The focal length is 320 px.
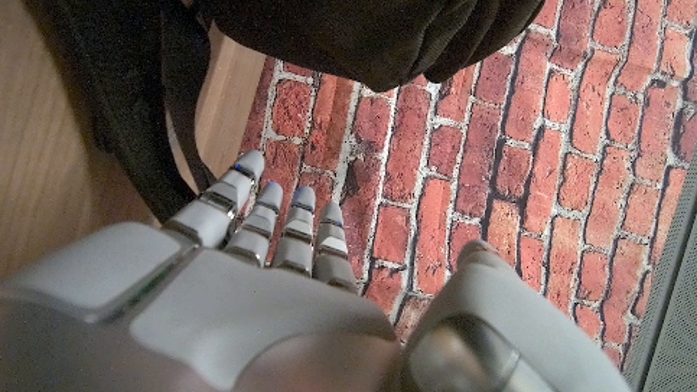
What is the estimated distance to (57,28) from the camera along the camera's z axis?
12.3 centimetres

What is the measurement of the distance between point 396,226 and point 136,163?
415mm

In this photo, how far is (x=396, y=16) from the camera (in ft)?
0.446

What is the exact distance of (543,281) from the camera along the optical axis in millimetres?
605

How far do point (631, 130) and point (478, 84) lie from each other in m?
0.315

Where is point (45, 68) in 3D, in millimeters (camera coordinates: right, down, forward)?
(-121, -47, 123)

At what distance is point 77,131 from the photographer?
0.150m

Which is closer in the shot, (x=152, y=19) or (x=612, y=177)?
(x=152, y=19)

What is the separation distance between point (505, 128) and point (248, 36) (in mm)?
537

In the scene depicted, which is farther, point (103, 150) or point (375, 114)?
point (375, 114)

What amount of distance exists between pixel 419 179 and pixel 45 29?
0.498 m

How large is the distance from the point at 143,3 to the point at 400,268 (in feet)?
1.532

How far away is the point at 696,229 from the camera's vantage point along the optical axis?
1211mm

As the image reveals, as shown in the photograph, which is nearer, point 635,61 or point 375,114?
point 375,114

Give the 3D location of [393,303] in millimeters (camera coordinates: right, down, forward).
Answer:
(73, 165, 539)

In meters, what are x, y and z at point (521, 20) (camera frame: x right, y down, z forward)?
(0.093, -0.087, 0.176)

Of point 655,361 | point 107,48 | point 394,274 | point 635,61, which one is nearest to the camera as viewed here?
point 107,48

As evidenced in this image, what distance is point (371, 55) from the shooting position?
16.0cm

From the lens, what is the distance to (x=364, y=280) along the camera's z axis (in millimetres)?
521

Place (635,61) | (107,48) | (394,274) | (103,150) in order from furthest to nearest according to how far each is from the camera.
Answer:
(635,61) → (394,274) → (103,150) → (107,48)

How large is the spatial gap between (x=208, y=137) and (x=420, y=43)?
0.265m

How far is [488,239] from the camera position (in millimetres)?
583

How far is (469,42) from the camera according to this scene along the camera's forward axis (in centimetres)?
19.0
